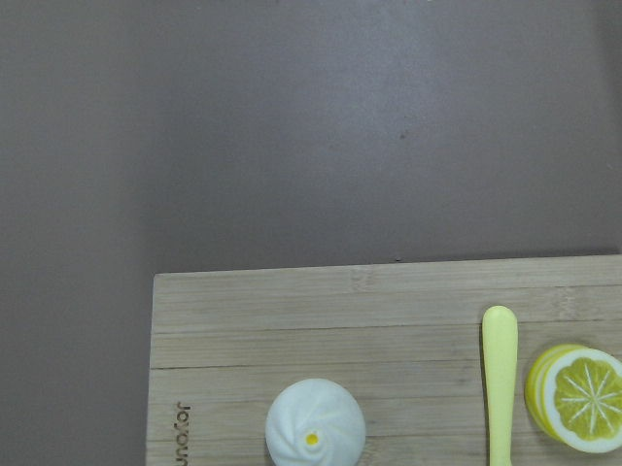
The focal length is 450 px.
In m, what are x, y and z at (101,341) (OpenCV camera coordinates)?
(-0.150, 0.078, 0.320)

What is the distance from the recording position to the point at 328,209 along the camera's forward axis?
335mm

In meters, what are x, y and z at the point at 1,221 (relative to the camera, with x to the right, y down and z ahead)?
(-0.238, -0.007, 0.343)

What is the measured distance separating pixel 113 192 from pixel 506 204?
0.970 feet

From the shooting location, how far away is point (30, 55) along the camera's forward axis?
0.374 meters

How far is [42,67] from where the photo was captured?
371mm

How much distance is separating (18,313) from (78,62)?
8.07 inches

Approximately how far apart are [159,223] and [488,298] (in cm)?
24.0

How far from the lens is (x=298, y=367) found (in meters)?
0.295

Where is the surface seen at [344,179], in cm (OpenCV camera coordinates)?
(2.4, -4.0, 34.0)

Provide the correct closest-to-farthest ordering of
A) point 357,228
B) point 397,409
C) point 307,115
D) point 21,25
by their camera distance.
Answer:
point 397,409
point 357,228
point 307,115
point 21,25

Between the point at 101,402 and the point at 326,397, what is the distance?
0.162 metres

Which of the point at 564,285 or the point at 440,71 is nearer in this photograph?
the point at 564,285

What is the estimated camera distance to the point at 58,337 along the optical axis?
0.322m

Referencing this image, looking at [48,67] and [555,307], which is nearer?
[555,307]

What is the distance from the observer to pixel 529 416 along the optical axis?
0.922 feet

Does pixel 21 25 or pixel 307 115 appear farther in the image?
pixel 21 25

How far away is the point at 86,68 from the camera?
0.369 meters

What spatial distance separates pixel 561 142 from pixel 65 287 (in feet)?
1.262

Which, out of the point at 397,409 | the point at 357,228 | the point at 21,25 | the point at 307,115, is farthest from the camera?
the point at 21,25

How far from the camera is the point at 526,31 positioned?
359 millimetres

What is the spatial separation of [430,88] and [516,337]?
195mm

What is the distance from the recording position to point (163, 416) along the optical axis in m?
0.292
